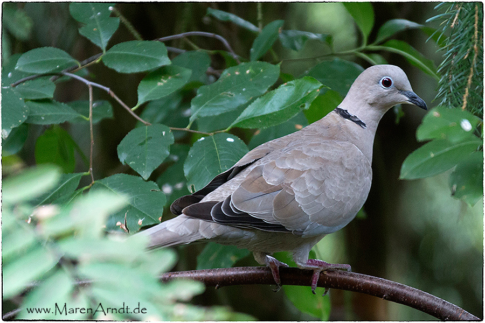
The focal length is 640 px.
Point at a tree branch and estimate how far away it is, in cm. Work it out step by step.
Pixel: (328, 282)
Edge pixels: (164, 273), (479, 318)
Apparent span = √((479 - 164)² + (318 - 273)²) = 318 px
Actual span ≈ 25.1 cm
Depth = focal length × actual span / apparent span = 640 × 25.1 / 318 = 50.5 cm
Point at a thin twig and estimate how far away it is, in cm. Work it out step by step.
Pixel: (473, 61)
Edge pixels: (464, 110), (477, 6)
Apparent span = √((477 - 464)² + (110 - 6)²) = 105 px
Actual span ≈ 8.0 cm
Depth = focal length × actual span / apparent span = 640 × 8.0 / 105 = 48.8 cm
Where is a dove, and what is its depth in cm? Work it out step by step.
Pixel: (293, 183)
Edge pixels: (149, 247), (414, 95)
Apparent span = √((414 - 149)² + (247 - 95)²) = 305 px
Actual span ≈ 24.6 cm
Depth = focal length × actual span / apparent span = 640 × 24.6 / 305 = 51.6 cm
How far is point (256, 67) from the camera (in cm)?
56.6
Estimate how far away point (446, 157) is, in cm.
41.6
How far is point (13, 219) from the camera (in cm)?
32.5
